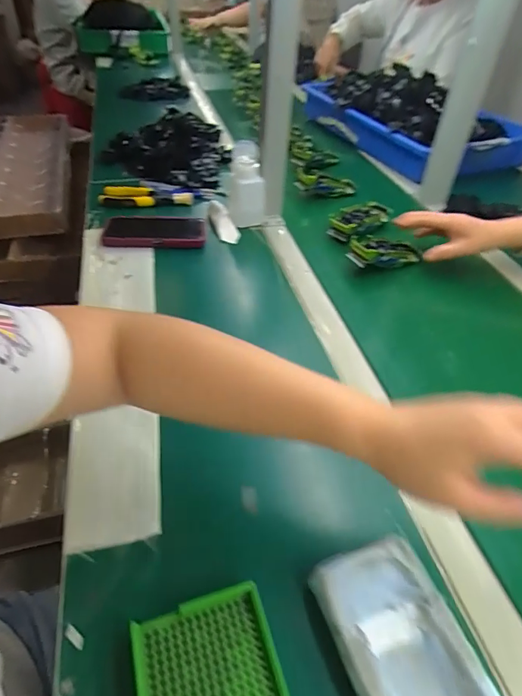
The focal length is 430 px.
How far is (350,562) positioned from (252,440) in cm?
15.3

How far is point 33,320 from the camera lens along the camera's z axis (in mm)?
290

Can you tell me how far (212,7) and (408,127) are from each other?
1.562 m

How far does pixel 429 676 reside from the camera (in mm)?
290

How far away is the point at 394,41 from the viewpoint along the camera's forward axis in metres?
1.362

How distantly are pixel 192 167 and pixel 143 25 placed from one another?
935 mm

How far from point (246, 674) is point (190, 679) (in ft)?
0.124

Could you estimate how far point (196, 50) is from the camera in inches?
69.46

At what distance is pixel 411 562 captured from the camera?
13.05 inches

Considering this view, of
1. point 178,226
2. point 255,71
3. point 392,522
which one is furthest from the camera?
point 255,71

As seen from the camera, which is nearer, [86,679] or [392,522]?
[86,679]

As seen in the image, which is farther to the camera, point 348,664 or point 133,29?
point 133,29

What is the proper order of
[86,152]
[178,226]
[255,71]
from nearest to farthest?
1. [178,226]
2. [86,152]
3. [255,71]

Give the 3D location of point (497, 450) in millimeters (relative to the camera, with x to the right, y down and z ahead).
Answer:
(144, 62, 261)

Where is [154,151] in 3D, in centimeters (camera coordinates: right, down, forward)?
(-22.2, -40.9, 89.6)

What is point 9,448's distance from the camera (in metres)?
0.664

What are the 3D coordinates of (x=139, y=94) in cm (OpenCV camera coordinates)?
(-35.8, -74.5, 126.3)

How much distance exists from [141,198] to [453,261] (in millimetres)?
546

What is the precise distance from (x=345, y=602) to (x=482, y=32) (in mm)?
787

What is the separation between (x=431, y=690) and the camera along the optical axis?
28.5 cm

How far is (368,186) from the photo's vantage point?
935mm

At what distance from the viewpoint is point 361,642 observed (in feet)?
0.961

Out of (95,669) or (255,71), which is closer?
(95,669)
